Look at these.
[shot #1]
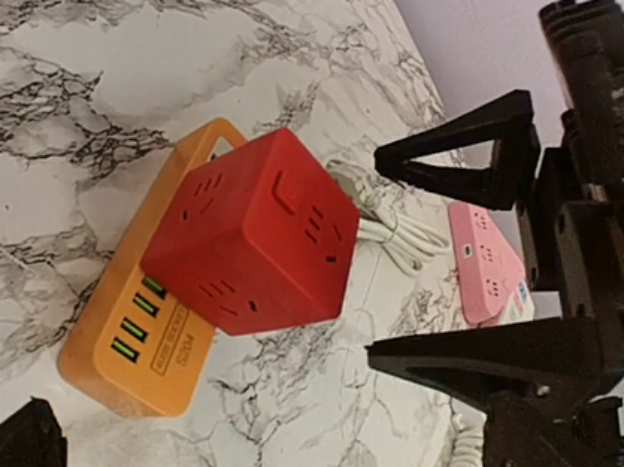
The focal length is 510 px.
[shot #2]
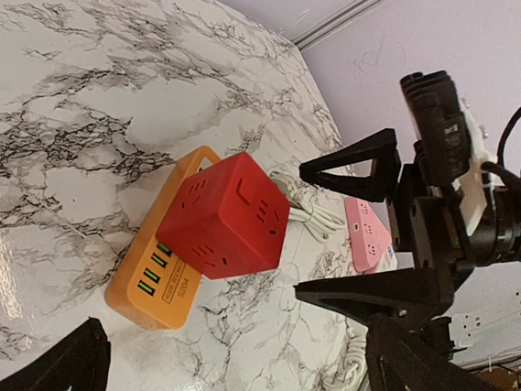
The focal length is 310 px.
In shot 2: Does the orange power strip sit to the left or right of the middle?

left

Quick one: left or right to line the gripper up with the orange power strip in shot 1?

left

